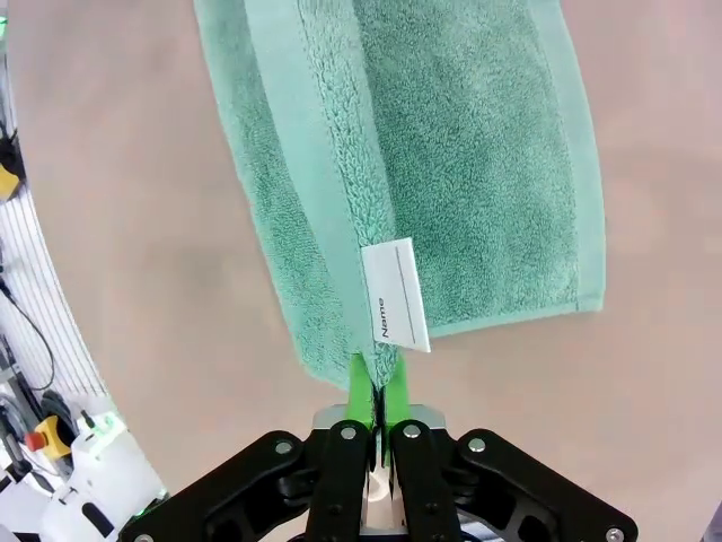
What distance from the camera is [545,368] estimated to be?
0.235m

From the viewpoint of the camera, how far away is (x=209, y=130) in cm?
22.8

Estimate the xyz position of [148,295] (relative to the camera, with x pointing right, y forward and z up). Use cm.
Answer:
(-16.4, 28.4, -1.4)

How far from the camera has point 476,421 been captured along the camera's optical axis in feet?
0.852

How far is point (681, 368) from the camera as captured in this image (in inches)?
8.41

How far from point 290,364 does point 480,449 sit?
0.649ft

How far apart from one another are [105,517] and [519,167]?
25.00 inches

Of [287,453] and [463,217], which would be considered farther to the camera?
[463,217]

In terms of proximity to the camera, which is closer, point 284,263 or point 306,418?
point 284,263

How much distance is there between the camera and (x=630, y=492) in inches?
10.13

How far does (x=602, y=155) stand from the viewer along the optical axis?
7.33 inches

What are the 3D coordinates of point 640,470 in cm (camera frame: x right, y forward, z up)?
(22.0, 24.8, -15.4)

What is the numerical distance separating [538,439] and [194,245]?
0.272m

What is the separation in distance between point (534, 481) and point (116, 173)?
0.304 metres

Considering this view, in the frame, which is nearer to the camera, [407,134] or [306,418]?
[407,134]

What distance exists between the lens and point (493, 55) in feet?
0.594

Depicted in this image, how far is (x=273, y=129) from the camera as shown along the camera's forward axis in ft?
0.714

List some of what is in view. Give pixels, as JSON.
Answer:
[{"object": "label", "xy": [396, 294]}]
